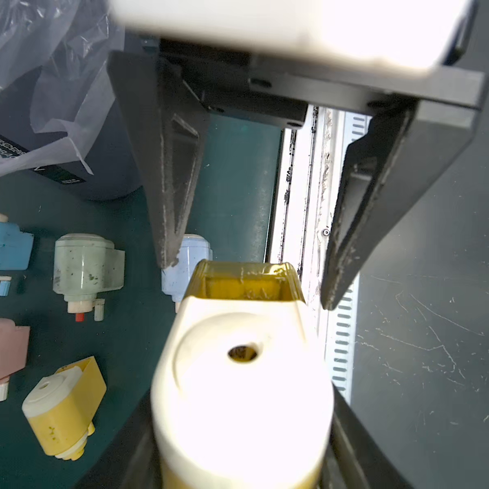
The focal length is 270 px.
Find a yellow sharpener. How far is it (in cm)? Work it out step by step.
Position in the image: (60, 406)
Opposite edges: (53, 374), (86, 438)
Span in pixels = sqrt((86 - 53)**2 + (438 - 374)**2) = 72 px
True span ~ 7.5 cm
Depth = focal length * true span / span in pixels = 270 * 7.5 / 72 = 28.1 cm
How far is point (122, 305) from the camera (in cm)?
37.9
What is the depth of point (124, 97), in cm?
9.2
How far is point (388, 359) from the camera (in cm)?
36.9
